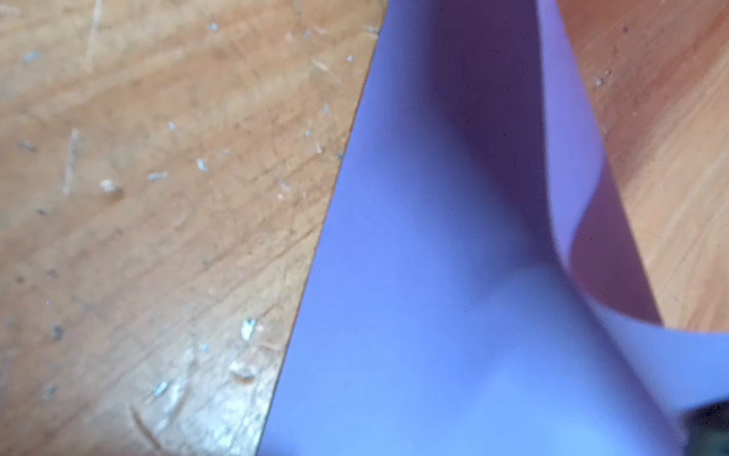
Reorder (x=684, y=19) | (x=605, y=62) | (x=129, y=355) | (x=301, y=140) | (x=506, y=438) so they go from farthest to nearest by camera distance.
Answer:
(x=684, y=19), (x=605, y=62), (x=506, y=438), (x=301, y=140), (x=129, y=355)

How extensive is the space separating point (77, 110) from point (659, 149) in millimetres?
204

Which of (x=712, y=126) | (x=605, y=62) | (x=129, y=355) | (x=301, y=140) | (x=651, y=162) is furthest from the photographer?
(x=712, y=126)

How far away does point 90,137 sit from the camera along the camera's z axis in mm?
71

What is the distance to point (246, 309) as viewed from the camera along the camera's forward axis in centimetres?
8.8

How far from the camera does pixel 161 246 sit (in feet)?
0.254

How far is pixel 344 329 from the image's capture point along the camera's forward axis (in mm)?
103

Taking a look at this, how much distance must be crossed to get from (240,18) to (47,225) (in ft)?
0.146

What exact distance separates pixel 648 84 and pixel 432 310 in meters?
0.137

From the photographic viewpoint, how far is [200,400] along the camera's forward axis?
8.2 centimetres

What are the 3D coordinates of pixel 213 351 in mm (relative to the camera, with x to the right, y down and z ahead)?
(-25, 19, 84)

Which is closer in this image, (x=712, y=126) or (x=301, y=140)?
(x=301, y=140)

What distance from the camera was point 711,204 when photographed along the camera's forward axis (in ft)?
0.821

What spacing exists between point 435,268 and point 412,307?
0.40 inches

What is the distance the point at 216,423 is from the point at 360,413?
1.26 inches

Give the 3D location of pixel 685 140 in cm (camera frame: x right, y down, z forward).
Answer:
(12.6, -3.2, 22.8)

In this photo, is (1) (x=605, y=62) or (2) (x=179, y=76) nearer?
(2) (x=179, y=76)

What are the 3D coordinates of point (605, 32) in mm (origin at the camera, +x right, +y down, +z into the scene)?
(76, -59, 180)

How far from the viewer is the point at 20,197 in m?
0.064

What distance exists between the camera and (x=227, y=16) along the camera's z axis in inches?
3.38

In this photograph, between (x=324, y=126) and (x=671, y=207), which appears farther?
(x=671, y=207)

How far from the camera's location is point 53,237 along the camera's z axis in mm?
67
